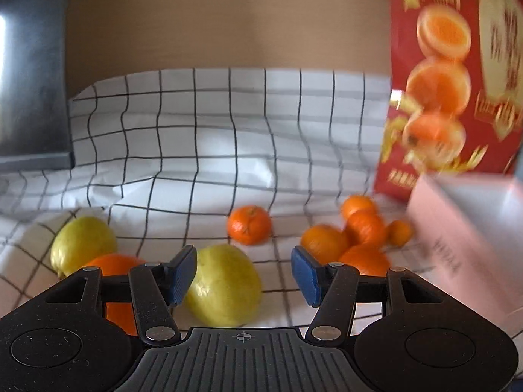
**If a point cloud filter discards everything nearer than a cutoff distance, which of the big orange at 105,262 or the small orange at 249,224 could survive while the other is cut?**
The small orange.

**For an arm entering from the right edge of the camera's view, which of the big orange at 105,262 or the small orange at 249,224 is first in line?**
The small orange.

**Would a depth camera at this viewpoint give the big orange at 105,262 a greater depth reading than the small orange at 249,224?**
No.

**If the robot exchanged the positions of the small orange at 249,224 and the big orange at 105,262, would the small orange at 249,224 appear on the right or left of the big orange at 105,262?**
Left.

